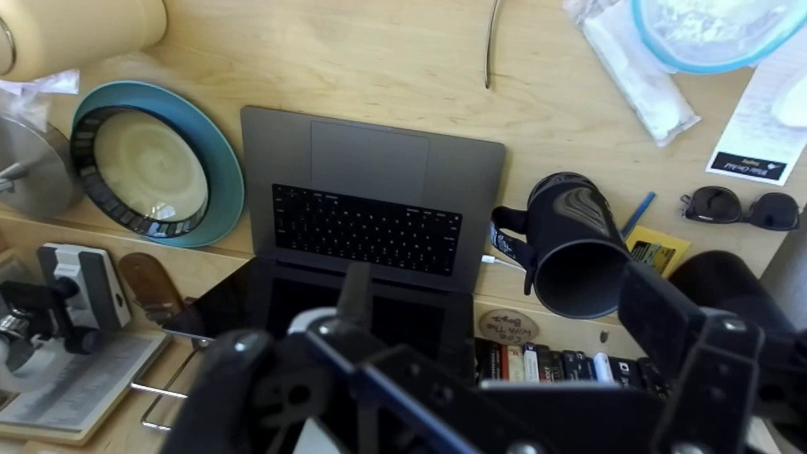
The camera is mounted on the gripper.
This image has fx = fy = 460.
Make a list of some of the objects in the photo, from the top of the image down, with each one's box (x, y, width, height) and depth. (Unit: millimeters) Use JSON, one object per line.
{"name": "clear container with blue rim", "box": [628, 0, 179, 74], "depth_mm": 439}
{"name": "white plastic packet", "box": [564, 0, 136, 147], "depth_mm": 504}
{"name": "white plastic packet", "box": [0, 69, 79, 63], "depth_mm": 661}
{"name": "teal plate", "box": [73, 81, 172, 167], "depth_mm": 658}
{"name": "gray laptop", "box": [241, 107, 265, 186], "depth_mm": 664}
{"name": "metal pot lid", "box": [0, 115, 83, 103], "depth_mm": 711}
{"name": "black mug", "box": [490, 172, 141, 146], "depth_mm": 454}
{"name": "black sunglasses", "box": [681, 186, 119, 45], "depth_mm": 570}
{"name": "yellow card", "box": [626, 226, 65, 52], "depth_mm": 640}
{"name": "book", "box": [523, 342, 17, 39], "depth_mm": 747}
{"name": "book", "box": [536, 345, 18, 38], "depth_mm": 752}
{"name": "book", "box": [506, 346, 19, 36], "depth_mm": 751}
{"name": "book", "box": [562, 350, 17, 30], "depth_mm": 730}
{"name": "book", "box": [550, 351, 14, 31], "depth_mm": 725}
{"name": "book", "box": [609, 357, 35, 32], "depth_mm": 721}

